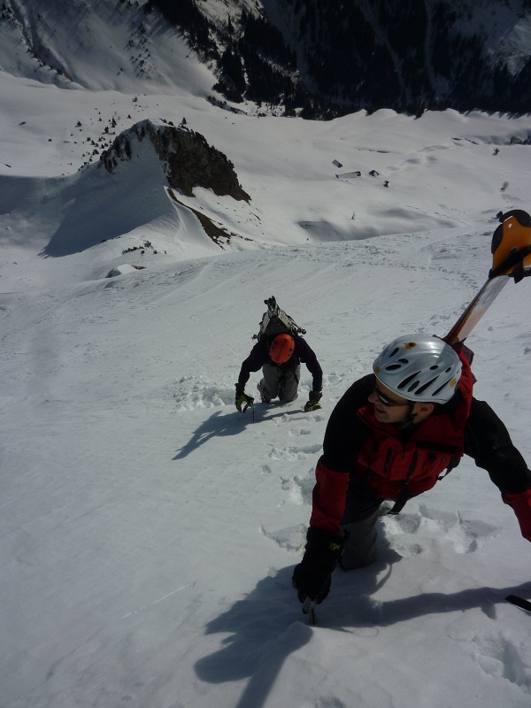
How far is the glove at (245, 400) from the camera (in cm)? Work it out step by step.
Edges: (243, 386), (243, 412)
Actual size ≈ 23.8 cm
Apparent size = 412 - 386 = 26 px
Focal length ≈ 590 px
Depth = focal length × actual size / apparent size = 590 × 23.8 / 26 = 540.1 cm
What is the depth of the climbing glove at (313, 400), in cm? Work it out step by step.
Edges: (312, 390), (312, 411)
Actual size ≈ 18.9 cm
Apparent size = 411 - 390 = 21 px
Depth = focal length × actual size / apparent size = 590 × 18.9 / 21 = 531.0 cm
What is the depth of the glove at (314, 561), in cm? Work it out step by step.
Edges: (324, 530), (301, 603)
Actual size ≈ 23.9 cm
Apparent size = √((324 - 301)² + (603 - 530)²) = 77 px
Depth = focal length × actual size / apparent size = 590 × 23.9 / 77 = 183.1 cm
